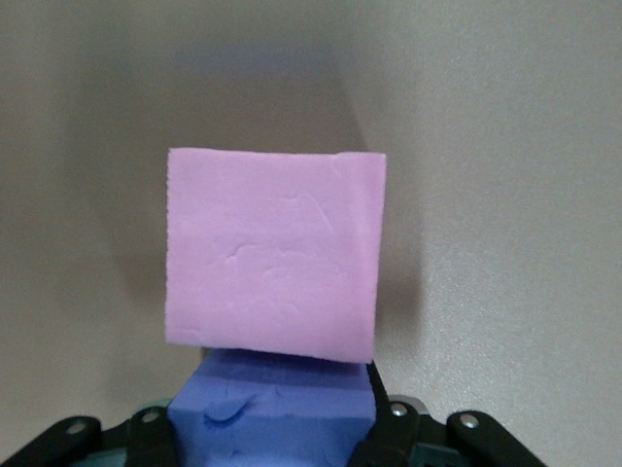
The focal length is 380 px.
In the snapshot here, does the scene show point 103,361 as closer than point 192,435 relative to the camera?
No

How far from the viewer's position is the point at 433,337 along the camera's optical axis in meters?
0.159

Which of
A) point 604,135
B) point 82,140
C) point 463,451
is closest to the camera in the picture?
point 463,451

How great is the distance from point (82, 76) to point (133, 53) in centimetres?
2.8

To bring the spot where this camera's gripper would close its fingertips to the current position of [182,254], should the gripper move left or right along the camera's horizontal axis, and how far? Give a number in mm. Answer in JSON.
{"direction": "left", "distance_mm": 26}

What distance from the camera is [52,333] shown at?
0.185m

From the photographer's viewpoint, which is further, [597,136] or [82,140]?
[82,140]

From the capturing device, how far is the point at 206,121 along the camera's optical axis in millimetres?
167

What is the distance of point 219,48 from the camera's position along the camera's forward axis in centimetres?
16.4

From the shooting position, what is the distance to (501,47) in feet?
0.485

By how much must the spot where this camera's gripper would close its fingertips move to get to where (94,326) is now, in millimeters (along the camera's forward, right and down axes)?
(18, -96, -15)

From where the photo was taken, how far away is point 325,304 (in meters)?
0.103

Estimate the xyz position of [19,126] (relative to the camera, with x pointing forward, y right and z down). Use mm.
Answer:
(180, -142, -52)

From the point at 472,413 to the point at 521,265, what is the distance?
0.235 feet

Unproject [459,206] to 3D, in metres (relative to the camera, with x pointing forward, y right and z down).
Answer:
(0.154, 0.060, -0.012)

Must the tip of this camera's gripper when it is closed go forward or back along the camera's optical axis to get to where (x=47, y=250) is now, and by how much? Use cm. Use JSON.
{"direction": "forward", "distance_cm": 1.9}

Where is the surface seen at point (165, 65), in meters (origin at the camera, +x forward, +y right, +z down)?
(0.168, -0.066, -0.076)

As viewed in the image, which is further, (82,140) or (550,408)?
(82,140)

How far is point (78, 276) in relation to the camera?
18.1cm

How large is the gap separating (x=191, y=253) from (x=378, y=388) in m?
0.076

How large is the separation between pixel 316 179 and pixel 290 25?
94mm

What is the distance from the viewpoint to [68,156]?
0.178 meters

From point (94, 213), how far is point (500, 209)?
0.596ft

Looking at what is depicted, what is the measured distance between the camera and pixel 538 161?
0.488ft

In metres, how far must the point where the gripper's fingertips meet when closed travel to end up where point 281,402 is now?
0.051

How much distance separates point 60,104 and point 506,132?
20.0 centimetres

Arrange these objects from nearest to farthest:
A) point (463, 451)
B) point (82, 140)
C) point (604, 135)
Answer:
point (463, 451), point (604, 135), point (82, 140)
